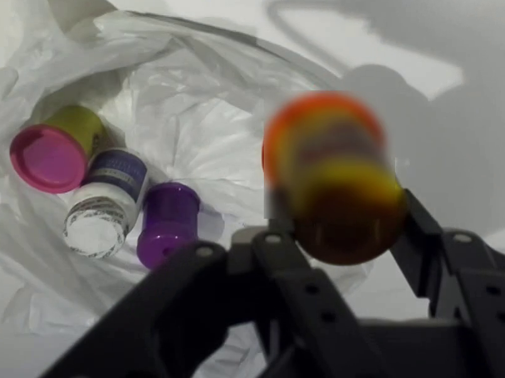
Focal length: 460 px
Hey, in this wrist-cam shot, is the bag at 183,84 down or up from the white bottle?
A) up
B) down
=> A) up
Is the white bottle narrow enough to fit between gripper fingers that open to 0.03 m?
A) Yes
B) No
=> B) No
In this photo, which way must the purple container at 172,200 travel vertically to reach the bag at 183,84: up or down?
A) down
B) up
=> B) up
Would the white bottle need to be nudged right or left to be horizontally centred in the image?
A) right
B) left
=> A) right
